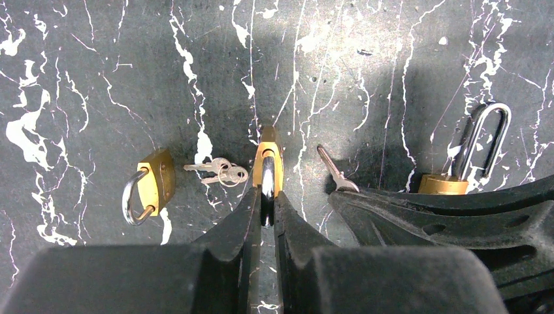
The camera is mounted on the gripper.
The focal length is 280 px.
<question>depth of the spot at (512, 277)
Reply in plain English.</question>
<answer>The estimated depth of the spot at (512, 277) from the camera is 0.09 m.</answer>
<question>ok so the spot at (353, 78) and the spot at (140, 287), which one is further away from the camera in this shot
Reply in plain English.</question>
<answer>Seen from the camera, of the spot at (353, 78) and the spot at (140, 287) the further one is the spot at (353, 78).</answer>
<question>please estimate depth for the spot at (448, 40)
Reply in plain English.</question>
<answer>The spot at (448, 40) is at a depth of 0.17 m.</answer>
